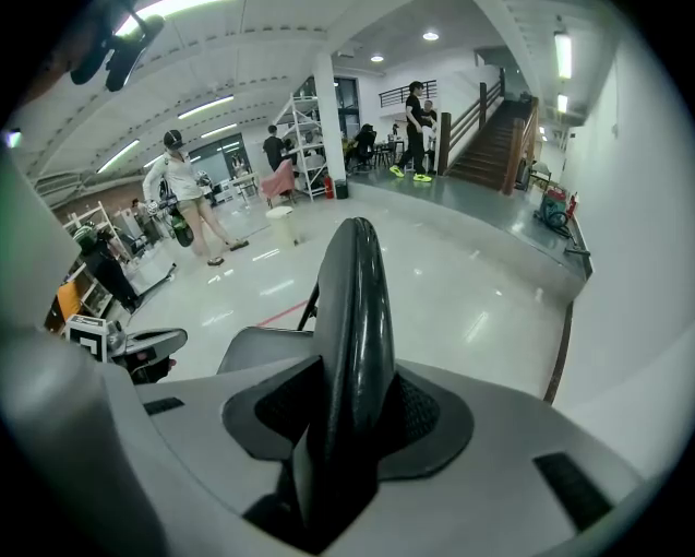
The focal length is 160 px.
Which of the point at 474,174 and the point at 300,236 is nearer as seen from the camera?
the point at 300,236

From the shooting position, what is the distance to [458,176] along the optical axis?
2.632m

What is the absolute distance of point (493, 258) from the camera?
4.031ft

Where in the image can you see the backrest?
[352,293]

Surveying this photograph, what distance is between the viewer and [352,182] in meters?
2.672

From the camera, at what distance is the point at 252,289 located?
1315 mm

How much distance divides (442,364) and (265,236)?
2337 millimetres

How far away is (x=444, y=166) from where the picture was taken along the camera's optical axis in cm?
273.4

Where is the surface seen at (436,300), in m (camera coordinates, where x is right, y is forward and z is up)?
(0.604, 1.027, -0.152)

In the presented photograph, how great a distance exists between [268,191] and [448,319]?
3409 millimetres

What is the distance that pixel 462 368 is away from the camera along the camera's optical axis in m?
0.694

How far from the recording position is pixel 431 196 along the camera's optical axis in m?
1.789

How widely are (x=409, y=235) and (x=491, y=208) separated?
110.6 centimetres

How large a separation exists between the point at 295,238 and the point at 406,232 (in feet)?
4.017

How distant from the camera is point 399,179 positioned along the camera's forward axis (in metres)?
2.589

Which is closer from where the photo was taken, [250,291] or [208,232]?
[250,291]

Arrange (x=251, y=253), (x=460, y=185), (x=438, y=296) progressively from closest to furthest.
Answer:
(x=438, y=296) → (x=251, y=253) → (x=460, y=185)

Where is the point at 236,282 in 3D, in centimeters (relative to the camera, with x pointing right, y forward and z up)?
(-107.7, 142.5, -3.8)
